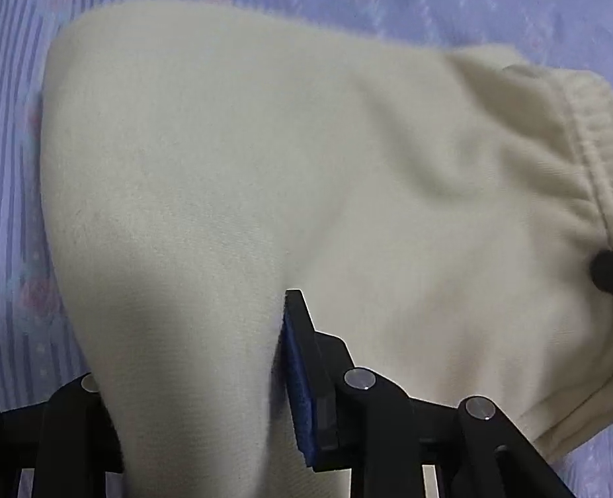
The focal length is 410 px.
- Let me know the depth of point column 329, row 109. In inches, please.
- Roughly 7.0 inches from the viewpoint.
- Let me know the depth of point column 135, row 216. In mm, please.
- It's about 88 millimeters away.
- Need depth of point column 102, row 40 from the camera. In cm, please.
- It's about 11.3 centimeters away.
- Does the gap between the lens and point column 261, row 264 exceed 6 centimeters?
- yep
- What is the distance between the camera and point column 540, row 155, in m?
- Somewhere near 0.196 meters.
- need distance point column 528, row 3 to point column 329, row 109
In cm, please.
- I get 32.8 centimeters.
